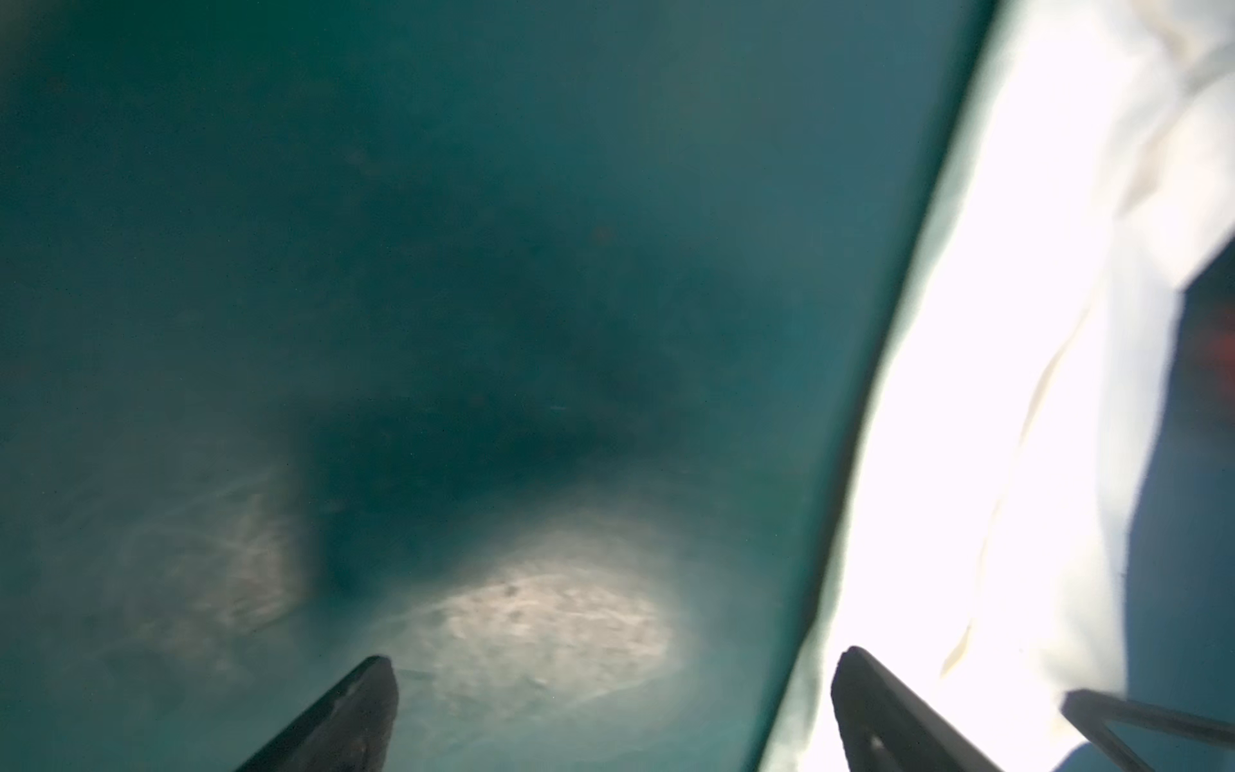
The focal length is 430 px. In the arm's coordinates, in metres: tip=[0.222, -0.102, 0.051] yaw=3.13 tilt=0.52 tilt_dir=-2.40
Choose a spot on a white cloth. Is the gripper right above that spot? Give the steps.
White cloth: at (1082, 210)
Spot straight below the gripper: (551, 566)
Error right in the picture ≈ 0.249 m
Error up in the picture ≈ 0.121 m
Picture right, in the arm's axes = (cos(yaw), sin(yaw)) = (cos(3.13), sin(3.13)) = (-1.000, 0.012)
Picture up, in the arm's axes = (-sin(yaw), cos(yaw)) = (-0.012, -1.000)
Move = error right * picture right + error up * picture up = 0.249 * (-1.000, 0.012) + 0.121 * (-0.012, -1.000) = (-0.250, -0.118) m
Goal = tip + move = (0.222, -0.102) + (-0.250, -0.118) = (-0.028, -0.220) m
Distance to move = sqrt((-0.250)^2 + (-0.118)^2) = 0.276 m
Lined up (within 0.02 m)? 0.276 >= 0.02, so no
